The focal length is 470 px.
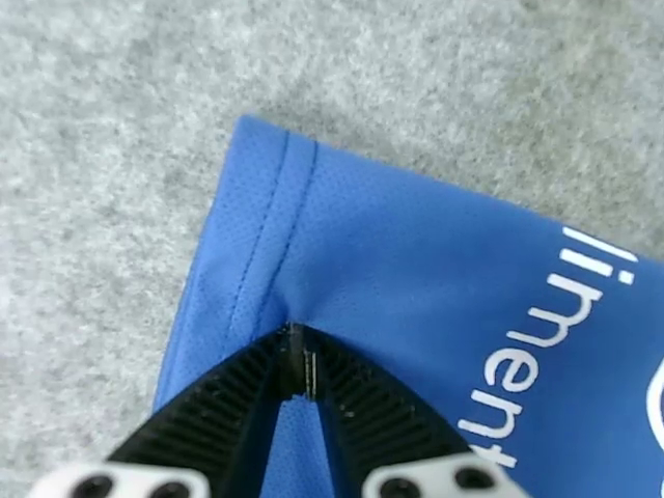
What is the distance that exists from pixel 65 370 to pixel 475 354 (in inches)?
4.56

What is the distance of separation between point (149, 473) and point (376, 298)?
0.234 feet

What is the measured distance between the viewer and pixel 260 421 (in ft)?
0.324

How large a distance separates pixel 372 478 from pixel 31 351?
106 mm

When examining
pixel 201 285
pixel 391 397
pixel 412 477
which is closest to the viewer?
pixel 412 477

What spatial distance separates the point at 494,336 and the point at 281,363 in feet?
0.200

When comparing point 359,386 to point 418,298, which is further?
point 418,298

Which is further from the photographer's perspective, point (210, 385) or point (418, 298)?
point (418, 298)

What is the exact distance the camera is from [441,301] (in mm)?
131

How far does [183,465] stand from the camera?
0.262 feet

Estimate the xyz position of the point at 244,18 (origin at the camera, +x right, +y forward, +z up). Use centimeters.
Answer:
(-2.1, 12.9, 6.2)

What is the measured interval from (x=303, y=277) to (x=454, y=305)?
0.142 feet

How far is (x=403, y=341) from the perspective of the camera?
13.0 cm

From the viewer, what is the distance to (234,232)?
0.119 m

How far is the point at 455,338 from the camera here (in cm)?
13.2

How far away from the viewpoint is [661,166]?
0.148 m

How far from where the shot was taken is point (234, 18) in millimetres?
128

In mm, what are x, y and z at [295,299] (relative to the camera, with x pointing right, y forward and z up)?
(-7, 124, -14)

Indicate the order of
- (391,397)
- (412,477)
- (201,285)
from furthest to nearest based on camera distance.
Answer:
1. (201,285)
2. (391,397)
3. (412,477)

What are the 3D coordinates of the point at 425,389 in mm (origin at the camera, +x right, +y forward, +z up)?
(29, 132, -40)

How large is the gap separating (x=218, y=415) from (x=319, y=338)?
0.037 metres

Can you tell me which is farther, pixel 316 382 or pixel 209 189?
pixel 209 189

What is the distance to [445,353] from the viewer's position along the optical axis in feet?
0.432
